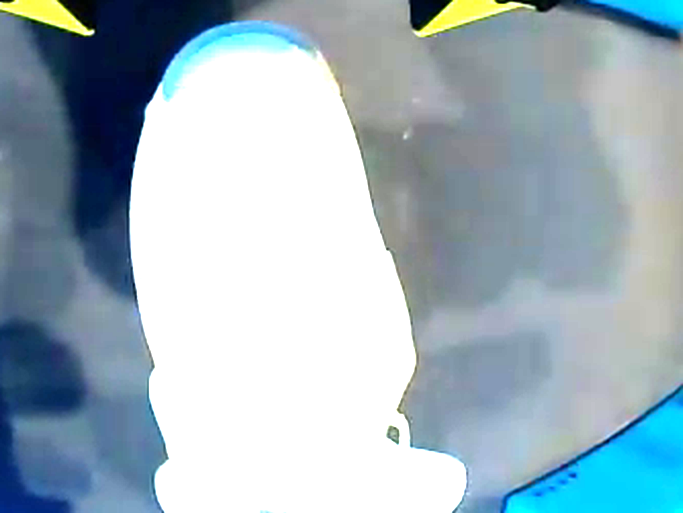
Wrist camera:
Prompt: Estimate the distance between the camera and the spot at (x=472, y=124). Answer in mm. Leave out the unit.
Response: 262

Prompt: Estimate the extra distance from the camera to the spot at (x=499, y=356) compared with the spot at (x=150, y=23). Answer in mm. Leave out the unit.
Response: 90

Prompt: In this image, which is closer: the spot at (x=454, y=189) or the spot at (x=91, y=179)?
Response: spot at (x=91, y=179)

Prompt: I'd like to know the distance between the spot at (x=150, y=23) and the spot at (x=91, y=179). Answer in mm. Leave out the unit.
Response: 95

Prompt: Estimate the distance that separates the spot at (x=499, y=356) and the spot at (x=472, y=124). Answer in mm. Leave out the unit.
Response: 157

